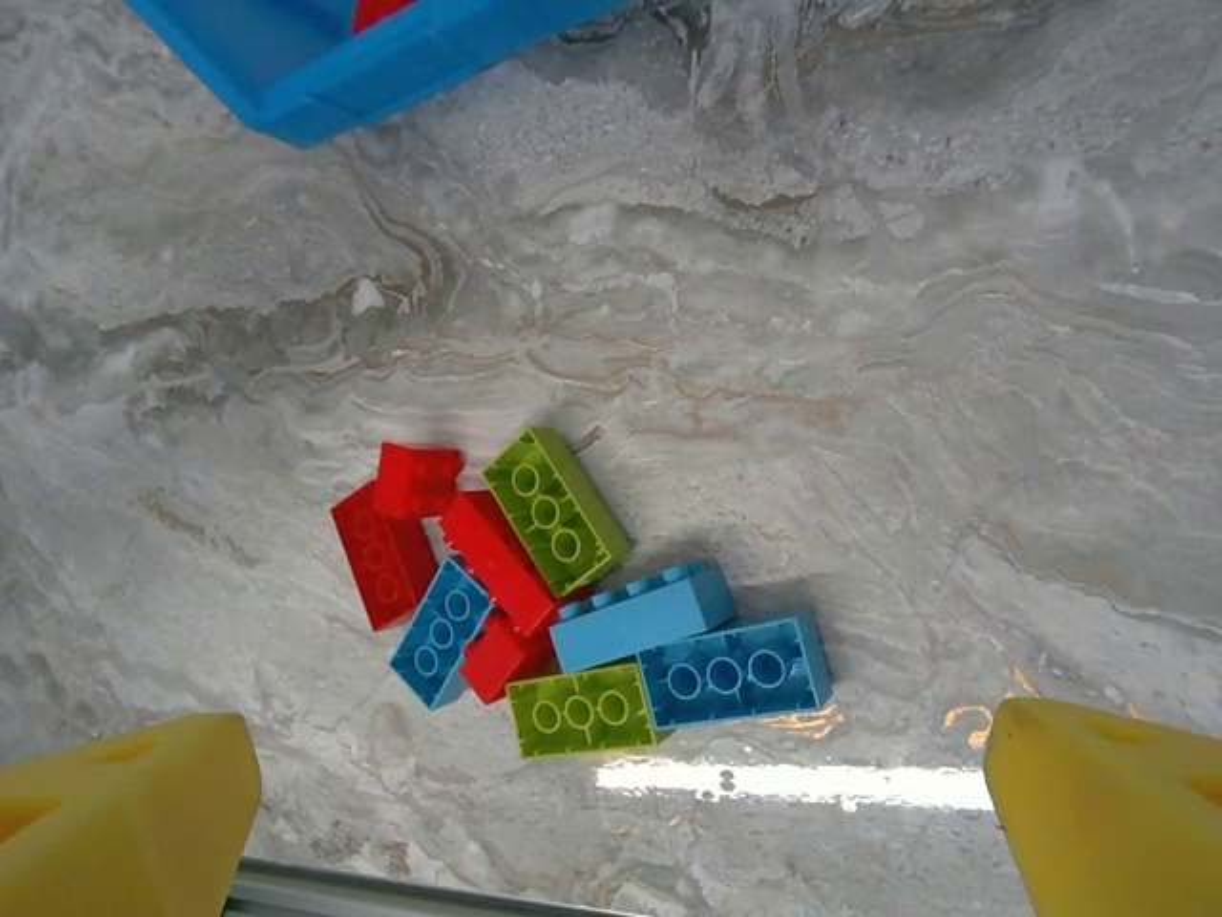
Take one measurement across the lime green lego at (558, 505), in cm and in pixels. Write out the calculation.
Real span ~ 3.7 cm
Edge pixels: (518, 532), (592, 484)
Span in pixels = sqrt((592 - 518)**2 + (532 - 484)**2) = 88 px
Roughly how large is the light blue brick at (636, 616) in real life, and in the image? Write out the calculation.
Real span ~ 6.9 cm
Edge pixels: (555, 643), (727, 587)
Span in pixels = sqrt((727 - 555)**2 + (643 - 587)**2) = 181 px
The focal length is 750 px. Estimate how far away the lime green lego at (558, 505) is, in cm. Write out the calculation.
Depth = focal length * real span / span in pixels = 750 * 3.7 / 88 = 31.5 cm
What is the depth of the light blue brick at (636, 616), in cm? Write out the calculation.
Depth = focal length * real span / span in pixels = 750 * 6.9 / 181 = 28.6 cm
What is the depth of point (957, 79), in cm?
24.7
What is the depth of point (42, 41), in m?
0.531
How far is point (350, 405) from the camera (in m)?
0.383
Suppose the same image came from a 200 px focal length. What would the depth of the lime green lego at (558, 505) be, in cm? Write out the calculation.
Depth = focal length * real span / span in pixels = 200 * 3.7 / 88 = 8.4 cm
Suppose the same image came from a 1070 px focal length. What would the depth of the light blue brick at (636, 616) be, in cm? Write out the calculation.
Depth = focal length * real span / span in pixels = 1070 * 6.9 / 181 = 40.8 cm
